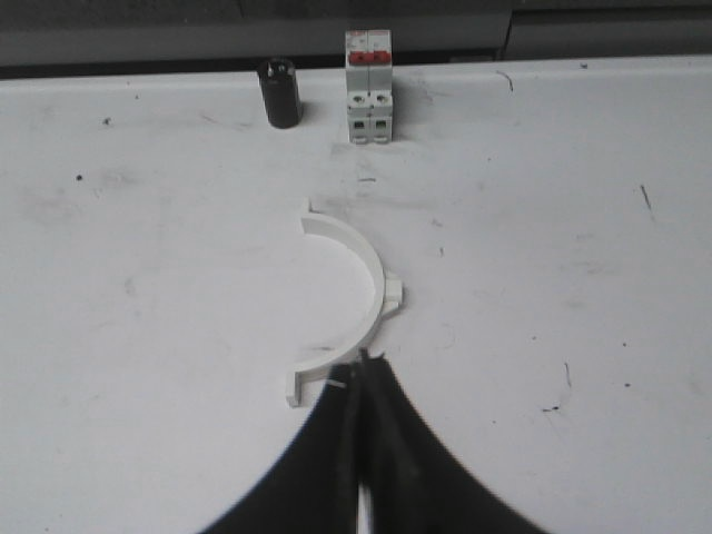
The depth of pixel (550, 369) is 13.6 inches.
The depth of pixel (506, 261) is 15.3 inches.
The depth of pixel (58, 513) is 12.3 inches.
The depth of pixel (427, 188) is 16.8 inches.
The depth of pixel (491, 303) is 14.6 inches.
The depth of pixel (711, 313) is 14.2 inches.
